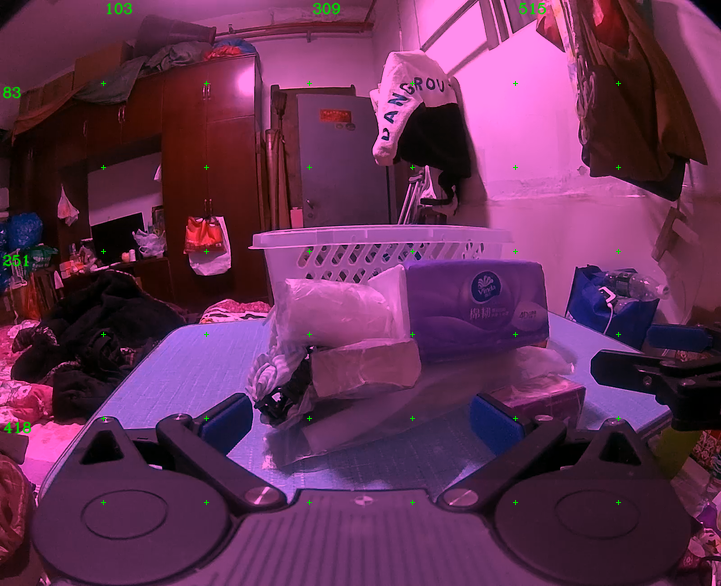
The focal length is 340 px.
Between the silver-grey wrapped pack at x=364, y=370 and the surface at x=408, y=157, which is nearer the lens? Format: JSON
{"result": "silver-grey wrapped pack at x=364, y=370"}
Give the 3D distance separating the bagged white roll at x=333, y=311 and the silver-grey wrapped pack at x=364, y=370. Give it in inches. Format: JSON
{"result_in": 1.7}
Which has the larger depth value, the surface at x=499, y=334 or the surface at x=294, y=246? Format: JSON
{"result": "surface at x=294, y=246"}
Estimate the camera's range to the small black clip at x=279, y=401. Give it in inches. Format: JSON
{"result_in": 7.8}
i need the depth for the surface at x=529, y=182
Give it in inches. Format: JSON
{"result_in": 40.6}
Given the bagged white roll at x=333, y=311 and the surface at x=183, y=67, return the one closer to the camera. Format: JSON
{"result": "bagged white roll at x=333, y=311"}
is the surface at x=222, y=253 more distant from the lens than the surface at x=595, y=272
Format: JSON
{"result": true}
